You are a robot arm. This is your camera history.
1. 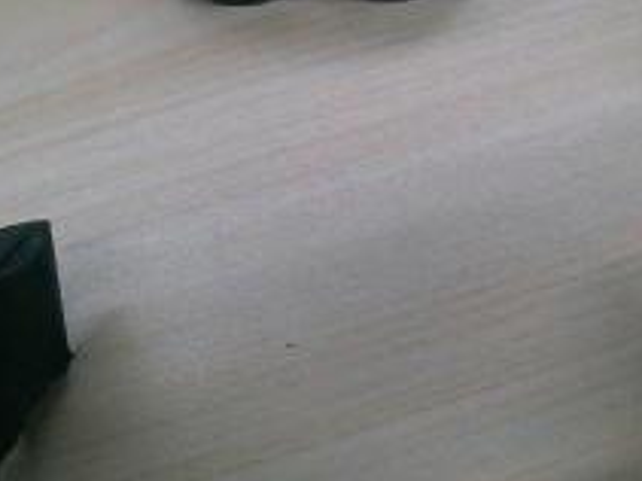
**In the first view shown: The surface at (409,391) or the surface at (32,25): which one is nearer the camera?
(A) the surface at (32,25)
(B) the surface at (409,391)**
(B)

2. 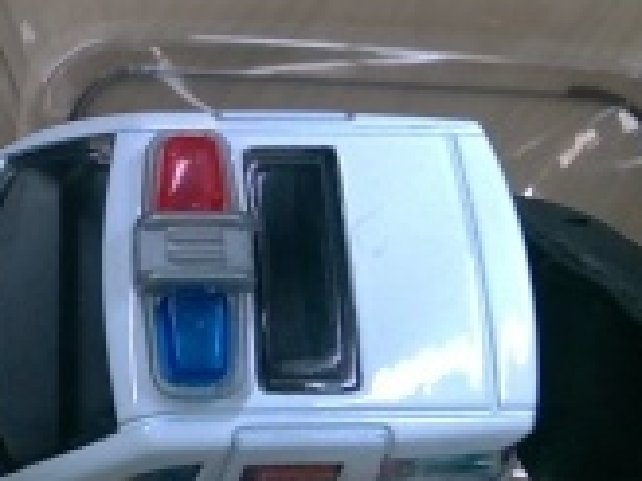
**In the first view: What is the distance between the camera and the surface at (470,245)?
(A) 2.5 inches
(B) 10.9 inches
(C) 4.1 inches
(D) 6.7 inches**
(C)

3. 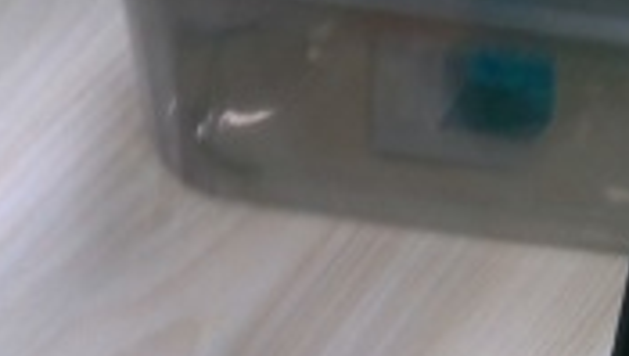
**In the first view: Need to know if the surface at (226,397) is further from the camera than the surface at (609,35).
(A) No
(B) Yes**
(A)

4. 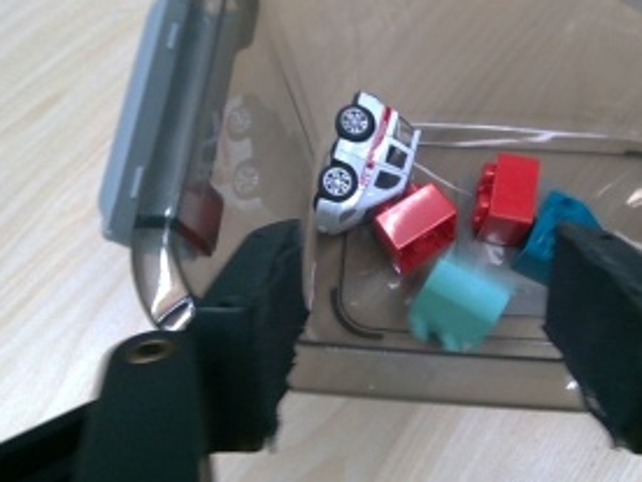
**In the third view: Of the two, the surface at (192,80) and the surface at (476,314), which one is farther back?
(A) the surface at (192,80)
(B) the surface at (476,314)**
(B)

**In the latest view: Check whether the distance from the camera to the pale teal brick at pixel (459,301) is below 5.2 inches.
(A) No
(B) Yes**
(A)

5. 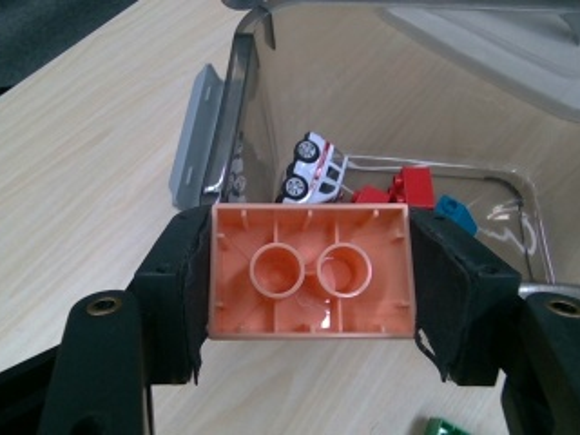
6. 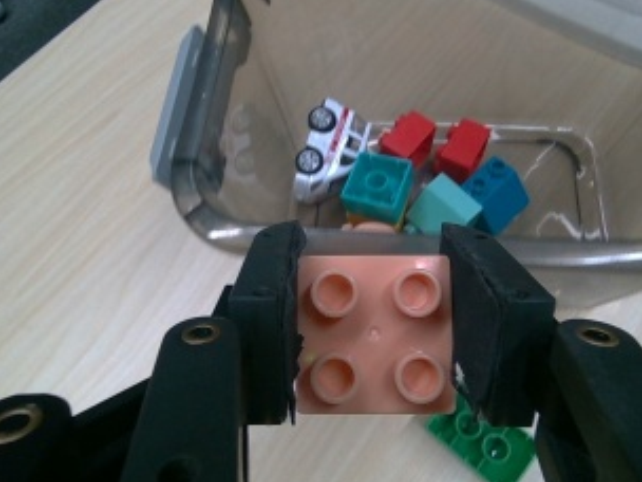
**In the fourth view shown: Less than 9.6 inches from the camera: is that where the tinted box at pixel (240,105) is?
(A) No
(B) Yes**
(B)

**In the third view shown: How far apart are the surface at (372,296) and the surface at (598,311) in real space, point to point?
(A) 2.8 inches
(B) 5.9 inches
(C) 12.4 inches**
(A)

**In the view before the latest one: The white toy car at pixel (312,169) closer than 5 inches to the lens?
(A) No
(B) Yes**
(A)

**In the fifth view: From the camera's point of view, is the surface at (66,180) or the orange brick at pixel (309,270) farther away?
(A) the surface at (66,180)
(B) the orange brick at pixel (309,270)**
(A)

